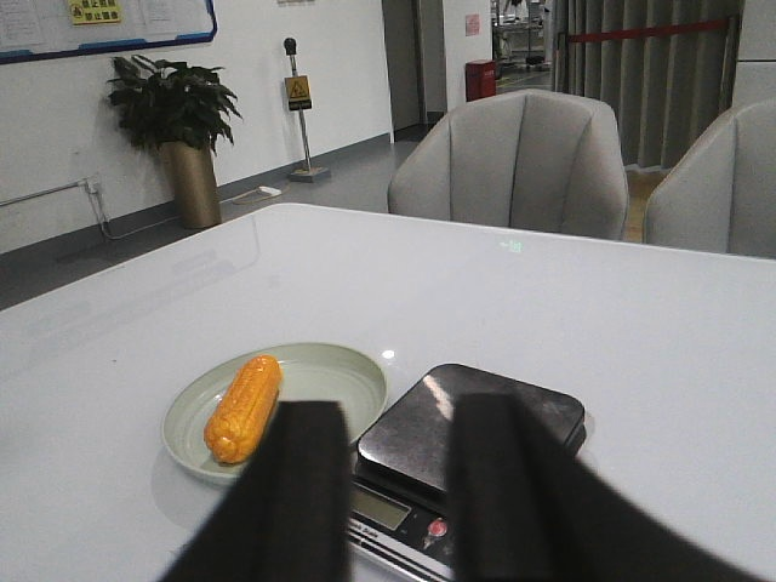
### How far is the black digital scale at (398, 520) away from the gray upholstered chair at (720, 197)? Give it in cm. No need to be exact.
Roughly 87cm

